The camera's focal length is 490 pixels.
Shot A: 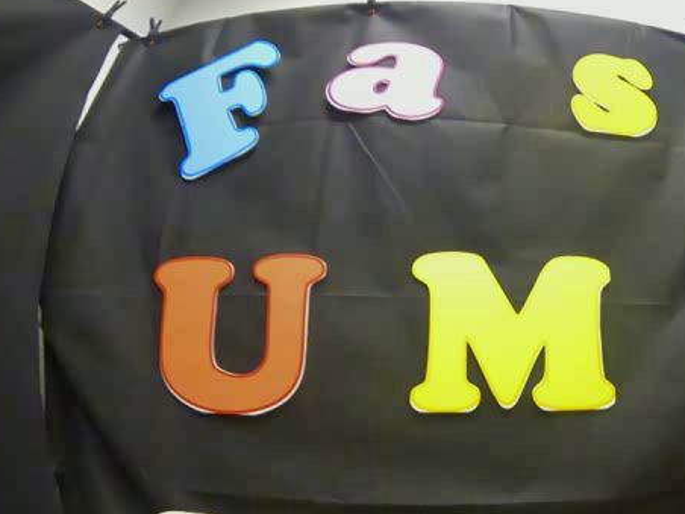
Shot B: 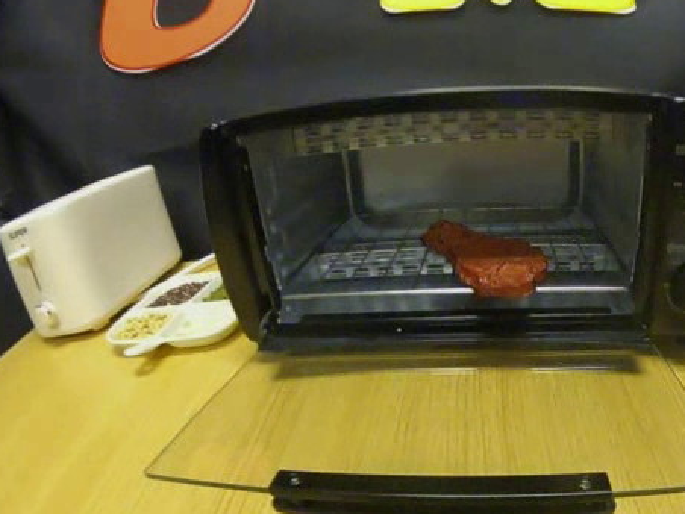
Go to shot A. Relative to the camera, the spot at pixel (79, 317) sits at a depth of 80.9 centimetres.
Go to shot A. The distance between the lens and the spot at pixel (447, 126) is 86.1 centimetres.
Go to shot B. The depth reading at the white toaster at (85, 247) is 48.1 centimetres.
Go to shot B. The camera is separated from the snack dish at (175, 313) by 46.0 centimetres.
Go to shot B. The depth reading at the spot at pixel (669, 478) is 17.0 centimetres.
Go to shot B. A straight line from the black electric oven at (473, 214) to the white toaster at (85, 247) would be 41.6 centimetres long.
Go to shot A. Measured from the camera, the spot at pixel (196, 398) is 76.8 centimetres away.
